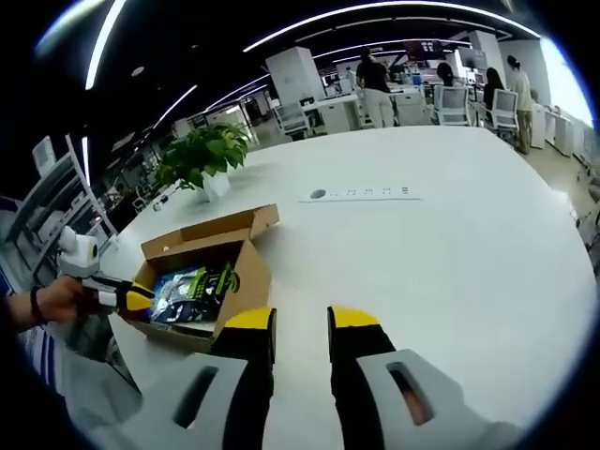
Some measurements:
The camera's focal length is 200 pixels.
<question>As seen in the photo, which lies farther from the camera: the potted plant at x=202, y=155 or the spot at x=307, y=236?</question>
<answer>the potted plant at x=202, y=155</answer>
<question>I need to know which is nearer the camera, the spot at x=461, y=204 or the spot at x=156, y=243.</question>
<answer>the spot at x=461, y=204</answer>
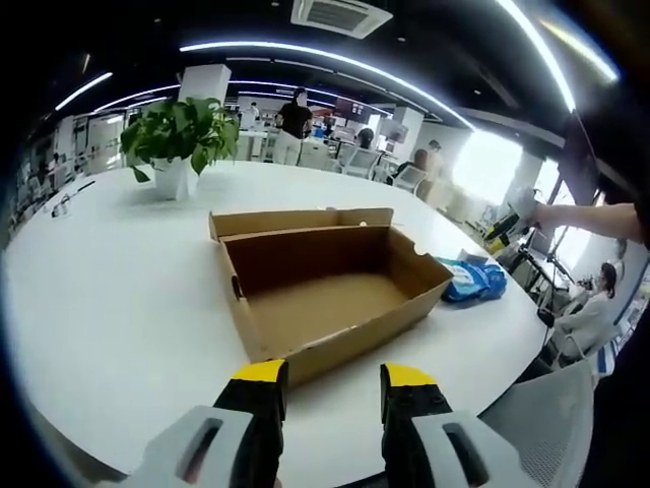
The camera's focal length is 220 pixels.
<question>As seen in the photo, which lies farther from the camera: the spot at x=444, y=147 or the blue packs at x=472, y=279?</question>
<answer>the spot at x=444, y=147</answer>
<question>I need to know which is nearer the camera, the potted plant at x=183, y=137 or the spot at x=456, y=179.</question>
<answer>the potted plant at x=183, y=137</answer>
